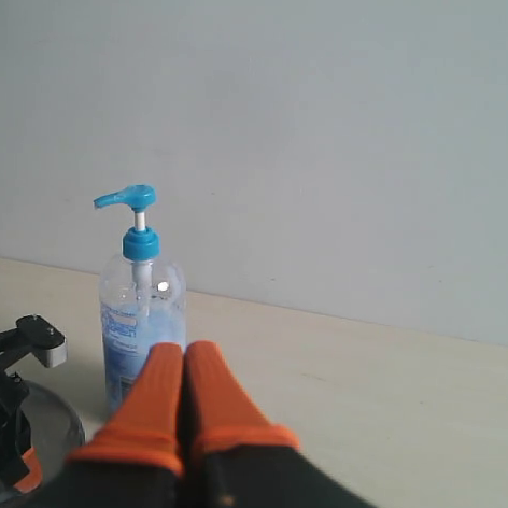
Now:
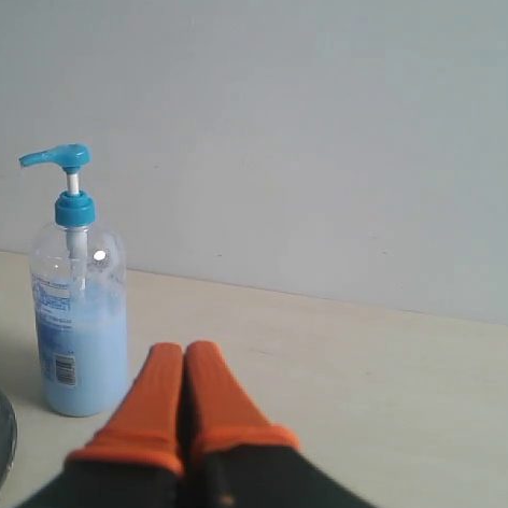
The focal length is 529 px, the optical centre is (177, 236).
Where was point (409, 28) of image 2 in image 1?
[466, 65]
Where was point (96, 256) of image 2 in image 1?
[159, 287]
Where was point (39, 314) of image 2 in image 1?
[107, 339]
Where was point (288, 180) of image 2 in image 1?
[344, 210]
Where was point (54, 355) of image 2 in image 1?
[120, 377]
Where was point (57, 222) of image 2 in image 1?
[124, 255]
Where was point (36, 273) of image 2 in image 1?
[105, 302]
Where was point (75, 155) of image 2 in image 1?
[143, 196]
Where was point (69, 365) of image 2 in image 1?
[133, 387]
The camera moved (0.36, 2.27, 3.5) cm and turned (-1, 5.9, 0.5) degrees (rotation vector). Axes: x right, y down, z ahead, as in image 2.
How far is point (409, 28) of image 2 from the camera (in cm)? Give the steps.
Match in image 1: (466, 65)
Lens distortion: small
With the camera's turn undone = (466, 65) rotated by (1, -5.9, -0.5) degrees = (399, 61)
Shift in y = 61 - 28 = 33 px
Pixels from centre = 61 - 236 = -175 px
Depth = (focal length · move down - pixels from centre · move ahead) / shift = (529 · 2.27 - (-175) · 3.5) / 33 = (1200.83 - (-612.5)) / 33 = 1813.33 / 33 = 54.9 cm
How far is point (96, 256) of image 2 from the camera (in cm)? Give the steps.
Match in image 1: (159, 287)
Lens distortion: small
With the camera's turn undone = (159, 287) rotated by (1, -5.9, -0.5) degrees = (105, 278)
Shift in y = 278 - 256 = 22 px
Pixels from centre = 278 - 236 = 42 px
Depth = (focal length · move down - pixels from centre · move ahead) / shift = (529 · 2.27 - 42 · 3.5) / 22 = (1200.83 - 147) / 22 = 1053.83 / 22 = 47.9 cm
